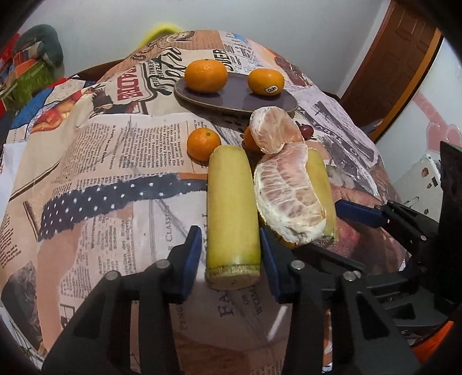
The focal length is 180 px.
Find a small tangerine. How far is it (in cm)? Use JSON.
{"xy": [203, 144], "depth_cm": 15.7}
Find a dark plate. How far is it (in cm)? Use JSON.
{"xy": [231, 101], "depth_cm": 24.4}
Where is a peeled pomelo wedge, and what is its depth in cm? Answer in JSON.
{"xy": [288, 196], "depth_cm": 12.7}
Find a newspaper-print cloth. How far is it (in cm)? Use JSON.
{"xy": [115, 161], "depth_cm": 13.9}
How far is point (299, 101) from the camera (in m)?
0.291
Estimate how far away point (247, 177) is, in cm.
13.4
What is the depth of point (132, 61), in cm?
37.4
